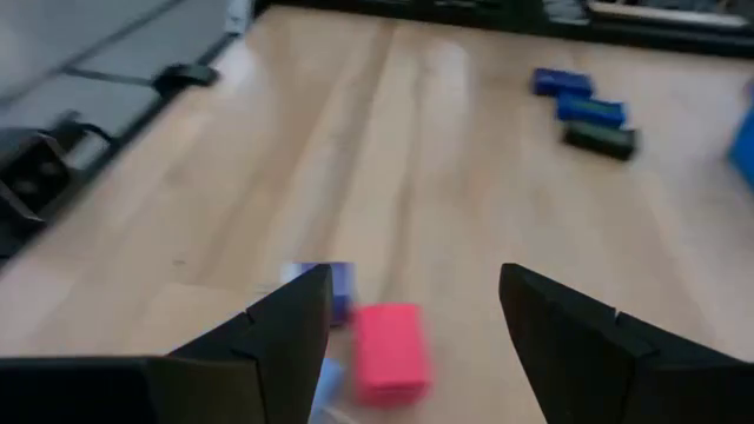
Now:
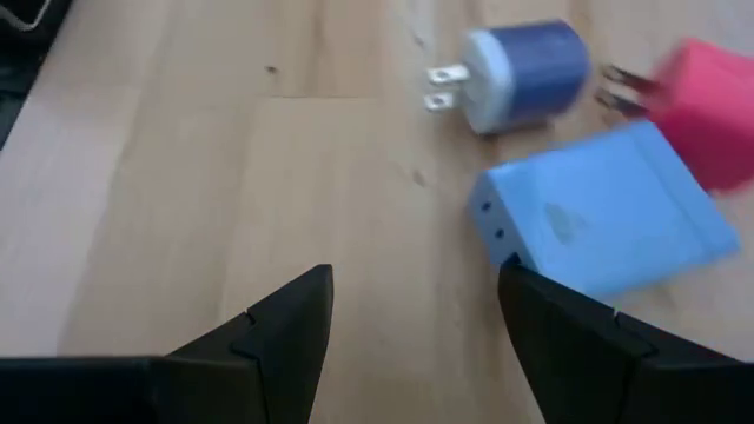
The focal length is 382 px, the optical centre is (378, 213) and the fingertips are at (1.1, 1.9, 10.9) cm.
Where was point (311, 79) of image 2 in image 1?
[204, 272]
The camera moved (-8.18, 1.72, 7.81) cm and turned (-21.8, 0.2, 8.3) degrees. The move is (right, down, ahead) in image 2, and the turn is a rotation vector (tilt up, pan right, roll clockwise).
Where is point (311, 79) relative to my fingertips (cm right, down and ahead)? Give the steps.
Same point in image 1: (204, 272)
Lens distortion: small
Corrected for the turn = (204, 272) rotated by (21.8, -0.2, -8.3) degrees = (202, 150)
Parallax in x = 202 - 311 = -109 px
Pixels from centre = 202 - 378 = -176 px
Depth = (focal length * move right - pixels from centre * move ahead) / parallax = (382 * (-8.18) - (-176) * 7.81) / (-109) = (-3124.76 - (-1374.56)) / (-109) = -1750.2 / (-109) = 16.1 cm
Right of the camera = (x - centre x) * depth / focal length = (311 - 378) * 16.1 / 382 = -2.8 cm
Down from the camera = (y - centre y) * depth / focal length = (79 - 213) * 16.1 / 382 = -5.6 cm
From the fingertips = (right, down, depth) - fingertips = (-2.8, -5.6, 16.1) - (1.1, 1.9, 10.9) = (-3.9, -7.5, 5.2) cm
Between the fingers? no
